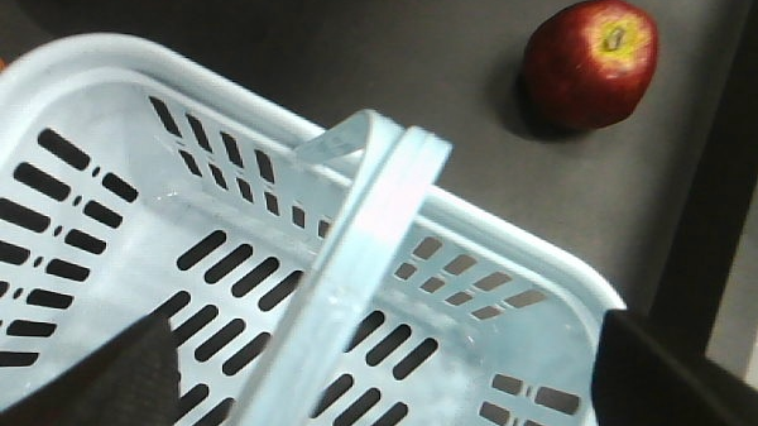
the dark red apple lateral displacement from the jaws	Right by 5 inches
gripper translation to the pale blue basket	Left by 4 inches, up by 1 inch, forward by 6 inches
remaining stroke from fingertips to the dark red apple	10 inches
